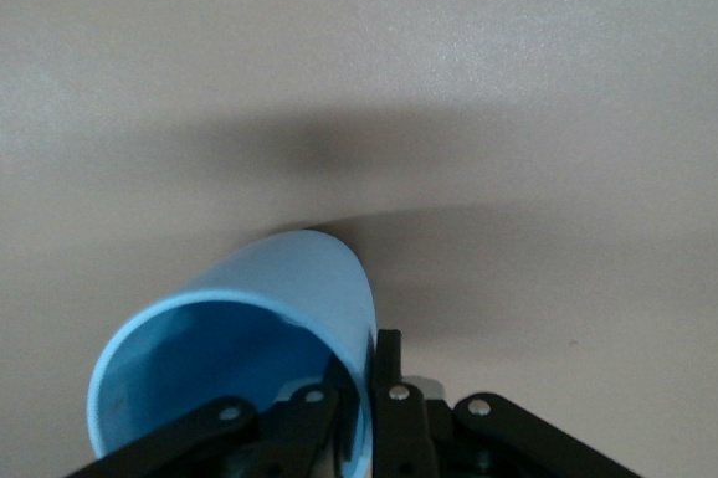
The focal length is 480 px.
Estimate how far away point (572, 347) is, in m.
0.239
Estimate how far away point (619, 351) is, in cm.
23.8
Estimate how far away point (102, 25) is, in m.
0.217
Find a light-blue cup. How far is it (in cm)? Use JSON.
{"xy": [255, 329], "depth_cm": 21.3}
